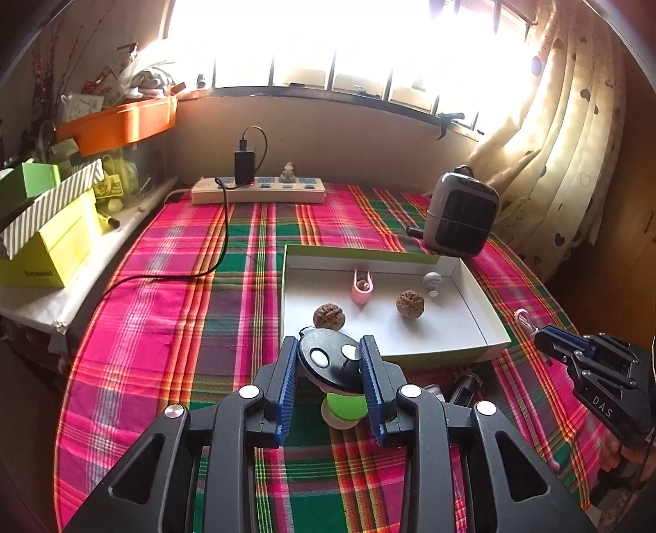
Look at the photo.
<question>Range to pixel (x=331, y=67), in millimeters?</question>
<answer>The z-distance from the camera to pixel (x=331, y=67) is 429 millimeters.</answer>
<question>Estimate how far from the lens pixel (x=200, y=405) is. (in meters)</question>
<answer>Pixel (x=200, y=405) has a depth from the camera of 0.167 meters.</answer>
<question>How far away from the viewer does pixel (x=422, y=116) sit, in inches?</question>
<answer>From the viewpoint of this photo, pixel (x=422, y=116) is 20.1 inches away.</answer>
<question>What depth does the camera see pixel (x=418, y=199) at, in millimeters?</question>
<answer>The depth of pixel (x=418, y=199) is 589 millimeters.</answer>
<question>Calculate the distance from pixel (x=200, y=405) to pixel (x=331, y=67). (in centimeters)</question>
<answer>The segment joining pixel (x=200, y=405) and pixel (x=331, y=67) has a length of 65.0 centimeters.</answer>
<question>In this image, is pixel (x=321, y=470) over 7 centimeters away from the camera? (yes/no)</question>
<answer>Yes.</answer>
